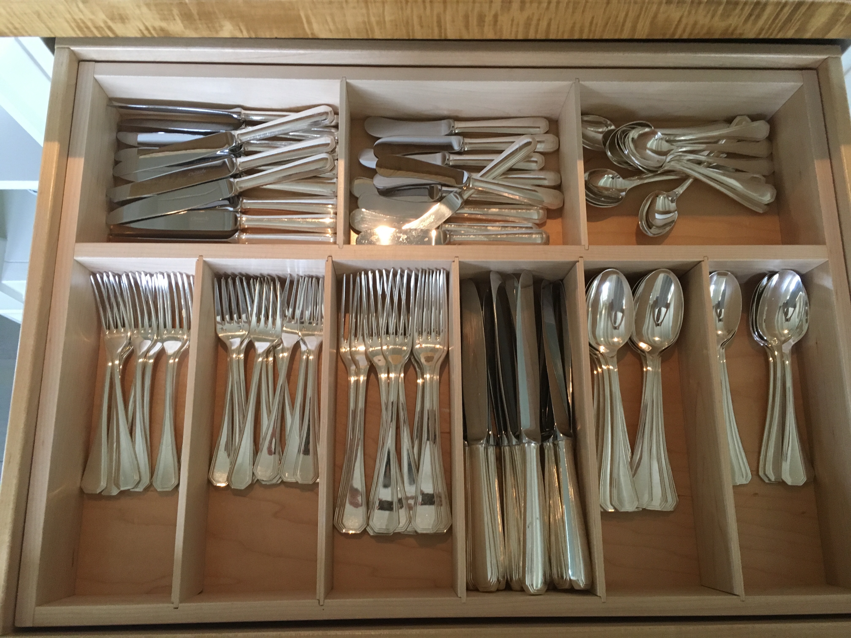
1. Need to know how long the silver dinner knife at <530, 441> is before moving on.
[A] 13.8 cm [B] 42.1 cm [C] 24.1 cm [D] 7.9 cm
[C]
2. What is the maximum extent of the silver spoon at <611, 407>?
[A] 4.7 cm [B] 19.0 cm [C] 9.5 cm
[B]
3. Length of the light wood side panel at <327, 441>?
[A] 24.9 cm [B] 13.2 cm
[A]
